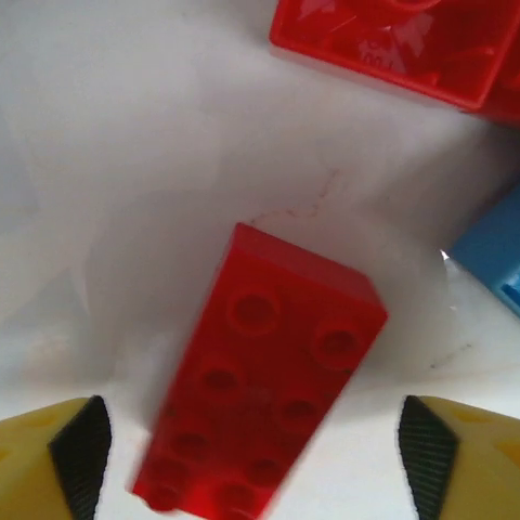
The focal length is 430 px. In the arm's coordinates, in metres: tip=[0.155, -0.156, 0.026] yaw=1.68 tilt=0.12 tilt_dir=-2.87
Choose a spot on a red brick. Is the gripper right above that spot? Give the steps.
Red brick: at (262, 401)
Spot straight below the gripper: (253, 418)
Gap right in the picture ≈ 0.002 m
Gap up in the picture ≈ 0.009 m
Picture right, in the arm's axes = (cos(yaw), sin(yaw)) = (cos(1.68), sin(1.68)) = (-0.109, 0.994)
Picture up, in the arm's axes = (-sin(yaw), cos(yaw)) = (-0.994, -0.109)
Move = gap right × picture right + gap up × picture up = 0.002 × (-0.109, 0.994) + 0.009 × (-0.994, -0.109) = (-0.009, 0.001) m
Goal = tip + move = (0.155, -0.156) + (-0.009, 0.001) = (0.146, -0.155) m
Length of the move = √((-0.009)² + 0.001²) = 0.009 m
Lined up (within 0.02 m)? 0.009 < 0.02, so yes
